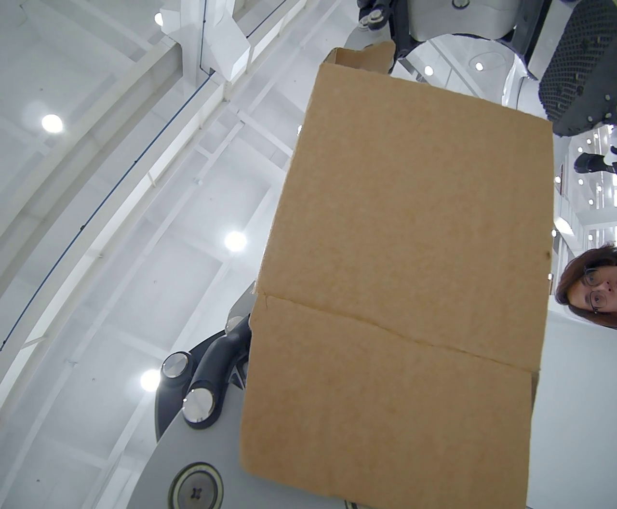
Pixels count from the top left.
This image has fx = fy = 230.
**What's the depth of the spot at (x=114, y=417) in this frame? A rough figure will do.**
10 feet.

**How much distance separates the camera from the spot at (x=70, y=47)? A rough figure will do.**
8 feet.

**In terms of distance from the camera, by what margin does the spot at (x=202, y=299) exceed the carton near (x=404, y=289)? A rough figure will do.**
10 feet.

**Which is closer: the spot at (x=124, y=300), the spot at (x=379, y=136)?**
The spot at (x=379, y=136).

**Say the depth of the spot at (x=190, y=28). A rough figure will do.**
8 feet.

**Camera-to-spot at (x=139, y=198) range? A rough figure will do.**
9 feet.

